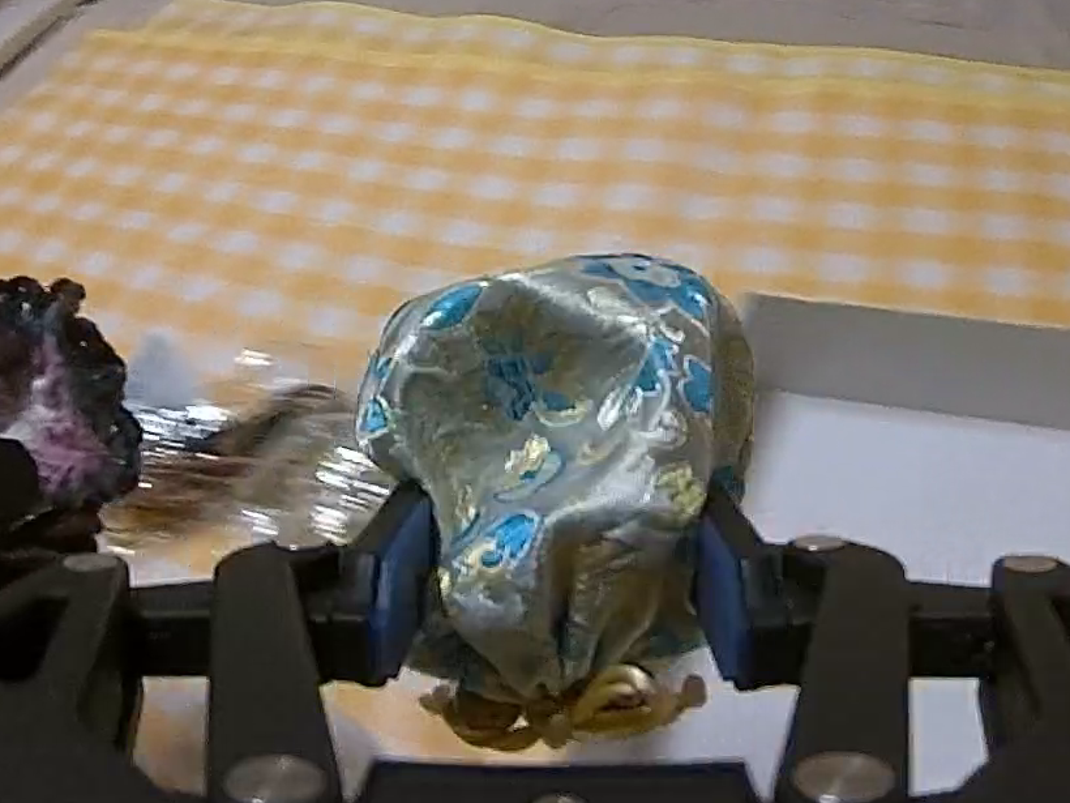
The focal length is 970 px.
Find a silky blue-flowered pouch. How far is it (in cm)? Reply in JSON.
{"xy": [570, 406], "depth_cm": 12.6}
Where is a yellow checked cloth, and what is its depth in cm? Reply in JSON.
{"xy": [236, 176], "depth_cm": 54.7}
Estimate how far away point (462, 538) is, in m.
0.115
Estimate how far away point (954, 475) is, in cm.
33.2
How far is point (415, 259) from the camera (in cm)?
48.2
